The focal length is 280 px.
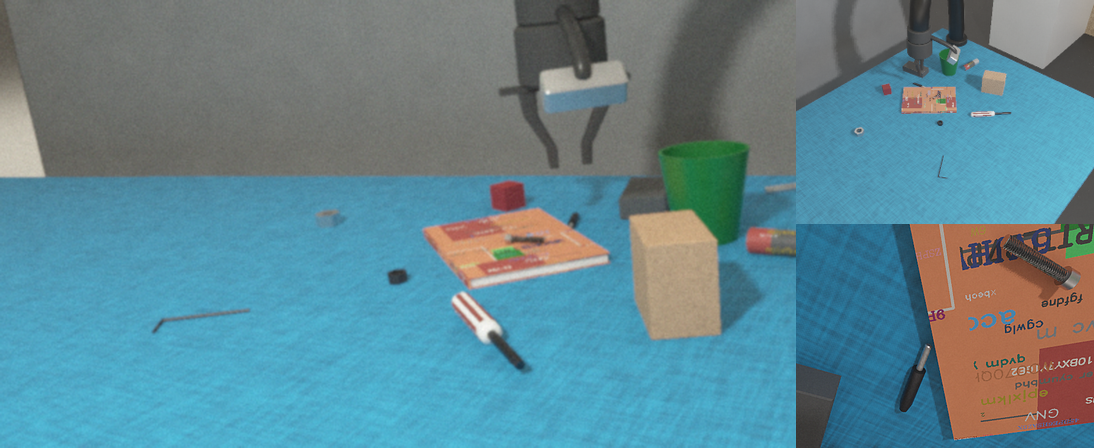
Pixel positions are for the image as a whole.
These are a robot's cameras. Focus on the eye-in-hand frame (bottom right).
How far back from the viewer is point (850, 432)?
7.68 inches

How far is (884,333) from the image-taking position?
0.509 feet

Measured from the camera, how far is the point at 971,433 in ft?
0.62

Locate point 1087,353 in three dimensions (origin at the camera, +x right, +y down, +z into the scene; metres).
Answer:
(0.076, 0.010, 0.163)

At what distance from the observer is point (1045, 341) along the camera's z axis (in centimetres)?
15.6

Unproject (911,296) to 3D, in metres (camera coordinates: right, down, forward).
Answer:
(-0.017, -0.020, 0.145)

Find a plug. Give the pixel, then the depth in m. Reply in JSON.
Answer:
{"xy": [914, 381], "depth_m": 0.164}

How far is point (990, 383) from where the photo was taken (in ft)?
0.55

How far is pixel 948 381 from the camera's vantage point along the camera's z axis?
6.50 inches

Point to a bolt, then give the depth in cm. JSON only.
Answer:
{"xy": [1042, 263], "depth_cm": 12.6}

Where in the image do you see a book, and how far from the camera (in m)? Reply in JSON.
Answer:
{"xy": [1034, 325], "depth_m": 0.150}

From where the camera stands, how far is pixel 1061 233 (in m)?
0.13

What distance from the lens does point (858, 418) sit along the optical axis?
188 mm
